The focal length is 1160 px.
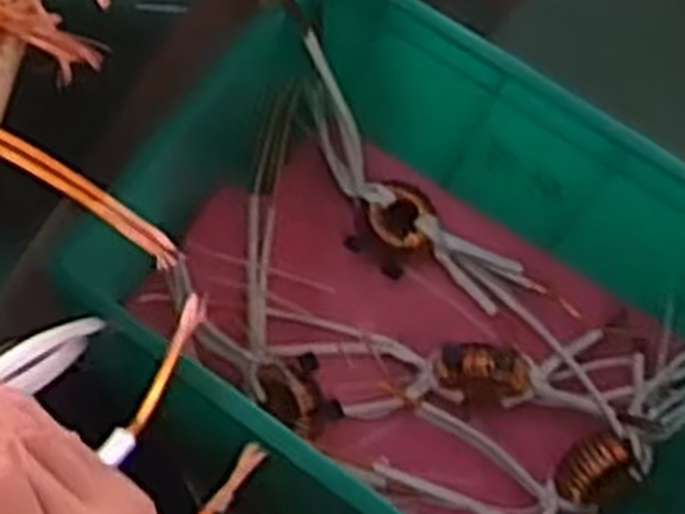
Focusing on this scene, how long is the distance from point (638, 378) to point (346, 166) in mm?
323

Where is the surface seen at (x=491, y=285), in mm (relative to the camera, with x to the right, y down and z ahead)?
(137, 26, 1126)

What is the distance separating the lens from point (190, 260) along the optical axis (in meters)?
1.086

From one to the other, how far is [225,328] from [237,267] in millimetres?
68

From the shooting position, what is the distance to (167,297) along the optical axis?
1.071 m

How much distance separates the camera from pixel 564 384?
1071mm

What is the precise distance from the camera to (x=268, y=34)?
1.014 metres

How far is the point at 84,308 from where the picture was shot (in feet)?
2.937

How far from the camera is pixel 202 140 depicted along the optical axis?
1.035 meters

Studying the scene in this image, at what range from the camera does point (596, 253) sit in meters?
1.088

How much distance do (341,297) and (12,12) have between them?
59.7 cm

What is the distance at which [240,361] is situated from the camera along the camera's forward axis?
103.0cm

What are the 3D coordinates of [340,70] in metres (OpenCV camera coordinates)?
(-0.003, -0.181, 1.124)

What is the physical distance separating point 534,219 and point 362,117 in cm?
19.3

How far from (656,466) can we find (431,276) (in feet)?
0.838

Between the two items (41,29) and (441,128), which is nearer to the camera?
(41,29)

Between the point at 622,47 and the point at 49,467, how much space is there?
1.927m

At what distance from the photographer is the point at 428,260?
1.130 metres

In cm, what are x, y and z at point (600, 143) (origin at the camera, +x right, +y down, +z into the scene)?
(21.4, -9.7, 101.0)
